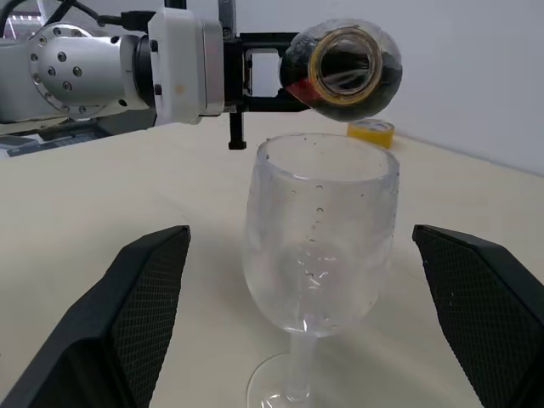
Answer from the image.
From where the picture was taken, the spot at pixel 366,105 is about 16.1 cm away.
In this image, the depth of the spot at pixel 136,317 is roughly 6.6 cm.
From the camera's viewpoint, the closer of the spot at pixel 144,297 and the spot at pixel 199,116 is the spot at pixel 144,297.
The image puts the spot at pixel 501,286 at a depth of 6.7 cm.
